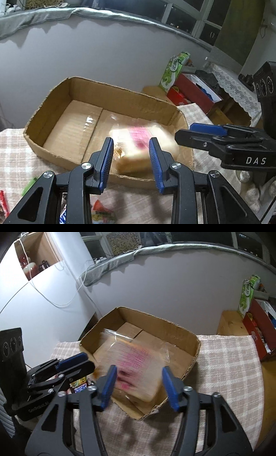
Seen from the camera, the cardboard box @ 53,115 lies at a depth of 21cm.
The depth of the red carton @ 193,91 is 75cm.
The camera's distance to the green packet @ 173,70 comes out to 83cm.
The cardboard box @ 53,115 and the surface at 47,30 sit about 42cm from each other.
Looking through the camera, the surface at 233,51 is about 109cm away.
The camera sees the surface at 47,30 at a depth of 36cm.
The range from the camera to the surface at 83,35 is 46cm.
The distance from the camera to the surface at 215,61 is 105cm.
